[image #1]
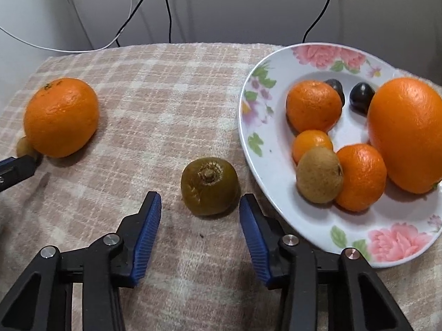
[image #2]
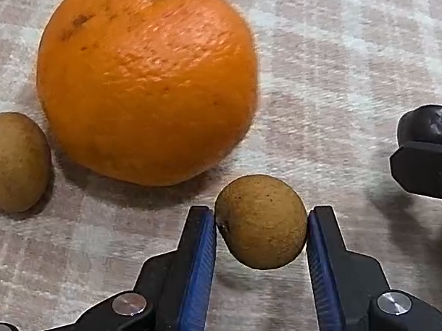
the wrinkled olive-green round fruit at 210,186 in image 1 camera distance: 4.2 inches
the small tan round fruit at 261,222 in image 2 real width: 0.9 inches
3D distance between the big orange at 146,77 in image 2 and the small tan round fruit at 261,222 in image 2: 1.9 inches
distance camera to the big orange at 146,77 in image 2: 4.5 inches
